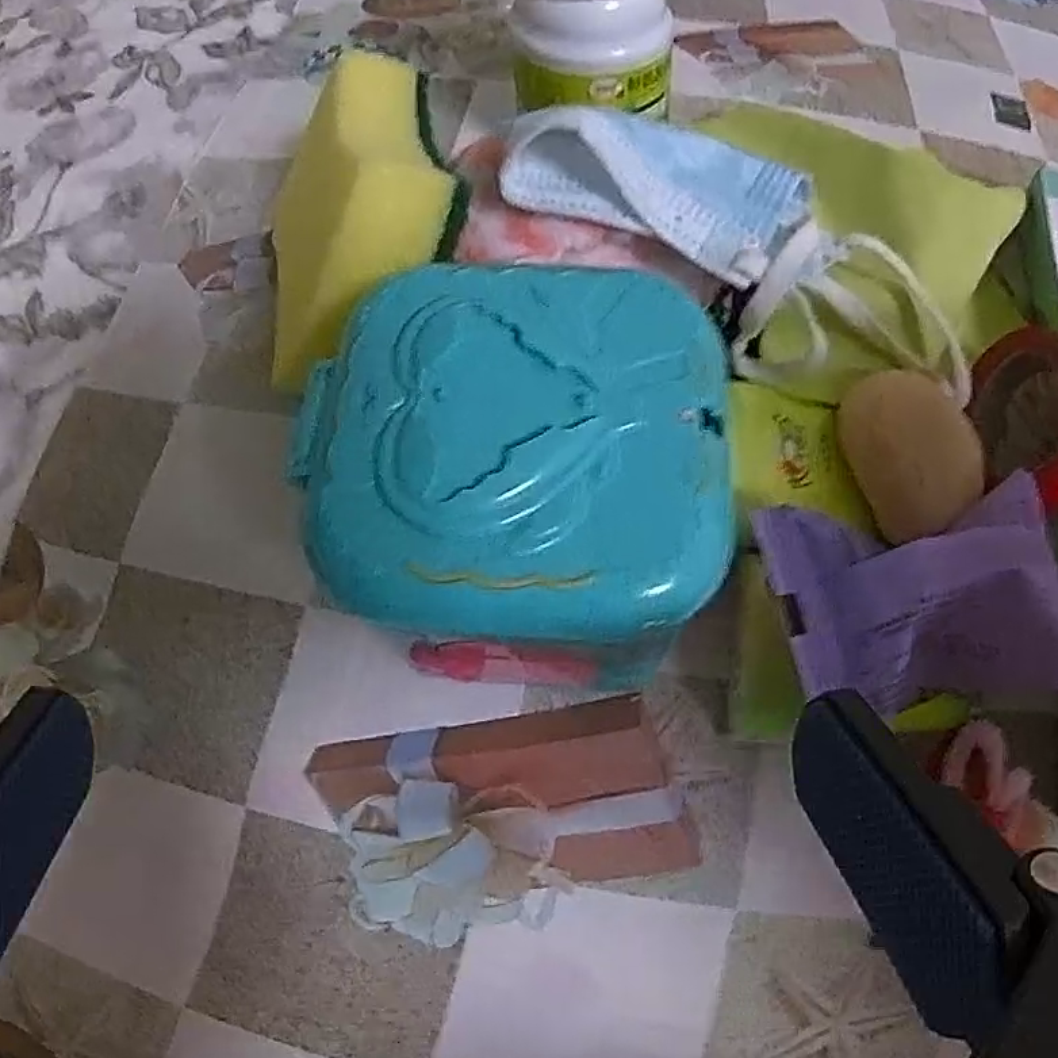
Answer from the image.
Imagine someone sliding the white pill bottle over to the green cloth at <896, 196>. Right or left, in the image? Answer: Right.
What horizontal direction, left or right, takes the teal plastic case at <512, 440> to the green cloth at <896, 196> in this picture? Answer: Right.
relative to the green cloth at <896, 196>, is the yellow sponge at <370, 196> left or right in the picture? Answer: Left.
Quick one: in the image, is the teal plastic case at <512, 440> down or up from the green cloth at <896, 196>? Answer: Down.
Would you say the teal plastic case at <512, 440> is narrower than 6.4 inches? Reply YES or NO. Answer: YES.
Depth relative to the camera, the teal plastic case at <512, 440> vs the green cloth at <896, 196>: closer or farther? Answer: Closer.
